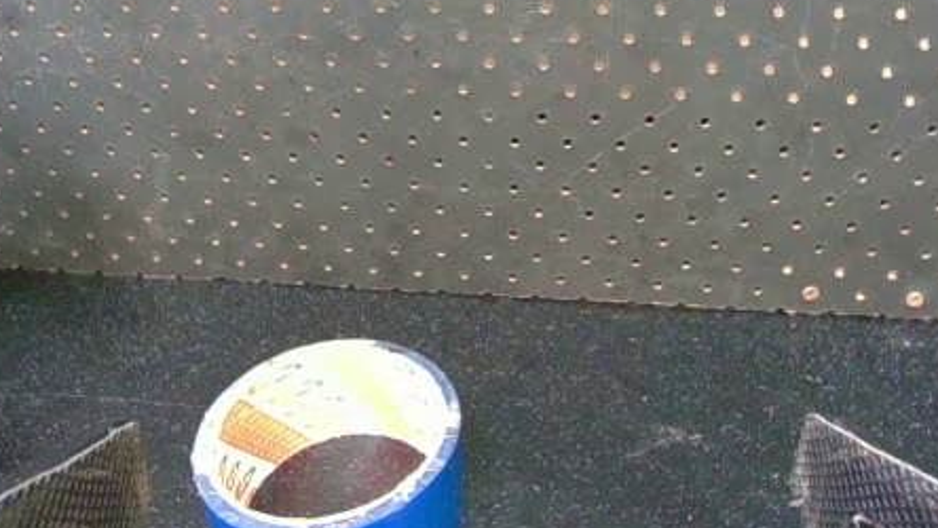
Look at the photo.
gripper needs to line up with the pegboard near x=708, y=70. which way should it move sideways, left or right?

right

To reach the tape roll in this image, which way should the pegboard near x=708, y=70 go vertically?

down

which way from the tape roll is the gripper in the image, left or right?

right

